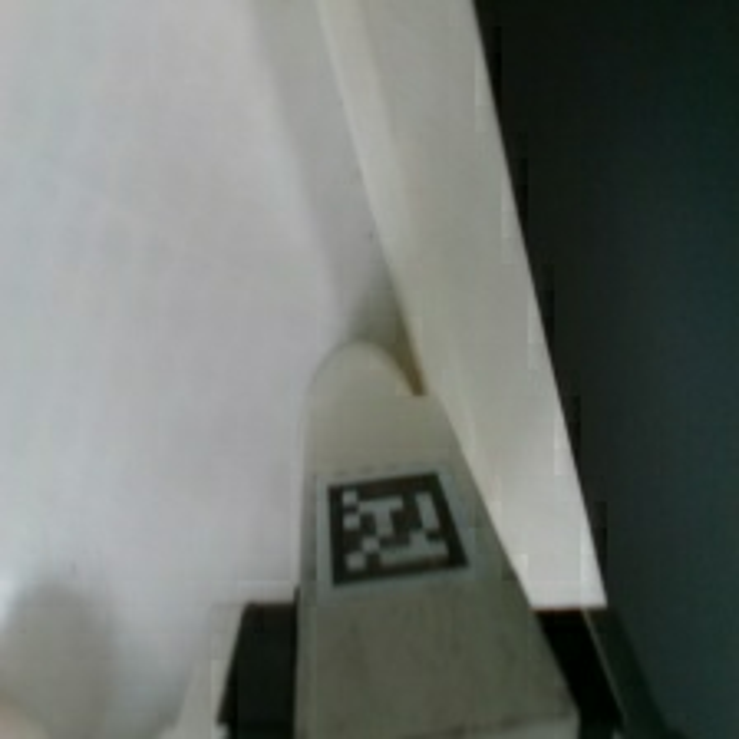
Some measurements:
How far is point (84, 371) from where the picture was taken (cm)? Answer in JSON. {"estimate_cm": 13.5}
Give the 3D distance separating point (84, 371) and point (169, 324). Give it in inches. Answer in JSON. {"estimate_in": 0.9}
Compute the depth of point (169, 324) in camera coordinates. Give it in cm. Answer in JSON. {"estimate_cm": 13.6}
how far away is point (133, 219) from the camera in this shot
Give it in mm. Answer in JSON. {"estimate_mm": 131}
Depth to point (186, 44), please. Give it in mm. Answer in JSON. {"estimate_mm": 126}
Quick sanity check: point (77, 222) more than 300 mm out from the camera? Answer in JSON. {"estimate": false}
